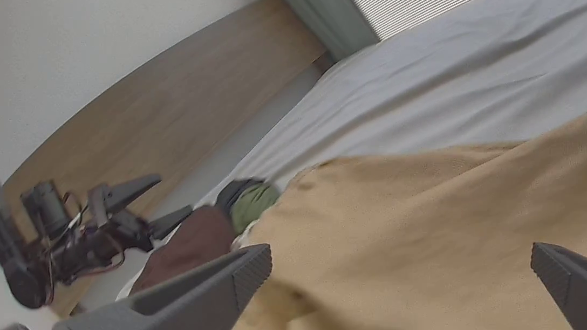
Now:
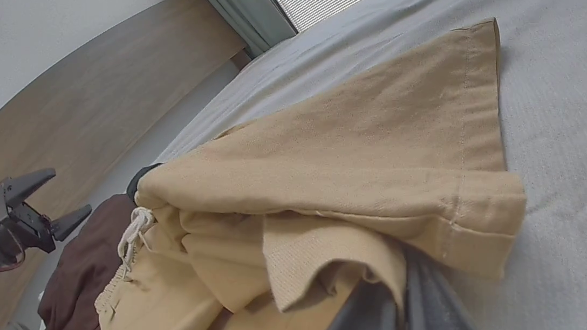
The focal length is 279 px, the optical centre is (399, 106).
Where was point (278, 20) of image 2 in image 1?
[359, 24]
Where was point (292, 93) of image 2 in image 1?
[397, 129]
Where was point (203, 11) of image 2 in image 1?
[283, 15]
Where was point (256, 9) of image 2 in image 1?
[336, 15]
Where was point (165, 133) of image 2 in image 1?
[247, 136]
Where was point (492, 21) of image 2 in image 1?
out of view
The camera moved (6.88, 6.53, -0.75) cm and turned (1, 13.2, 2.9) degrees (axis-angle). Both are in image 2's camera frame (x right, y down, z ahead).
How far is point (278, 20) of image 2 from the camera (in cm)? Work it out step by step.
Same point in image 1: (359, 24)
Lens distortion: too large to triangulate
Depth by eye ~ 117.9 cm
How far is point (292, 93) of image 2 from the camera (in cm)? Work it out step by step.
Same point in image 1: (397, 129)
Lens distortion: small
Without the rotation = (397, 129) rotated by (-1, -13.2, -2.9) degrees = (333, 136)
Parallax in y = 136 - 93 = 43 px
Pixels from centre = 136 - 106 = 30 px
Depth = (focal length * move down - pixels from centre * move ahead) / parallax = (279 * 6.53 - 30 * (-0.75)) / 43 = (1821.87 - (-22.5)) / 43 = 1844.37 / 43 = 42.9 cm
